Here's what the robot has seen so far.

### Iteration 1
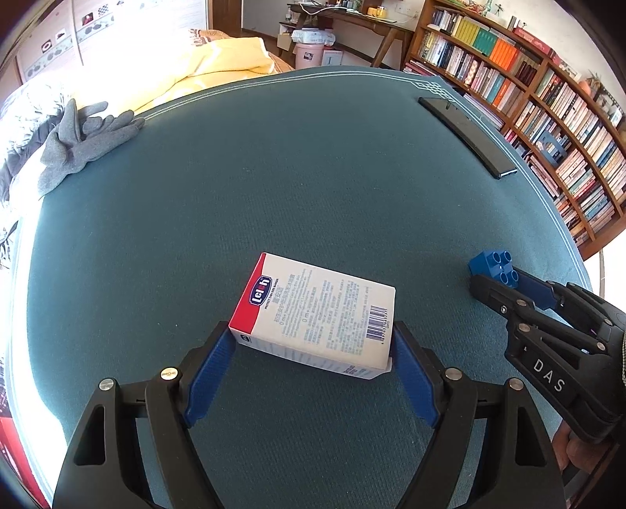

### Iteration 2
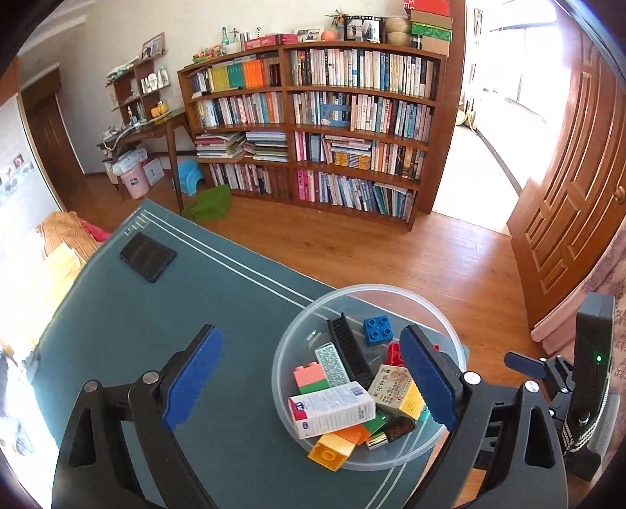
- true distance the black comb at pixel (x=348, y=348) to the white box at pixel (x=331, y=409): 8.7 cm
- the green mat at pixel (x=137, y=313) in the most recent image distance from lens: 33.2 cm
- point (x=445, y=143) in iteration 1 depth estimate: 22.7 cm
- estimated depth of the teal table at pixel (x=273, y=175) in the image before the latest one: 17.9 cm
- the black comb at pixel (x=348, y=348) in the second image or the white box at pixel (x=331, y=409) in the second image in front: the white box
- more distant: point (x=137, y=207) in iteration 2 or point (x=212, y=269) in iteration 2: point (x=137, y=207) in iteration 2
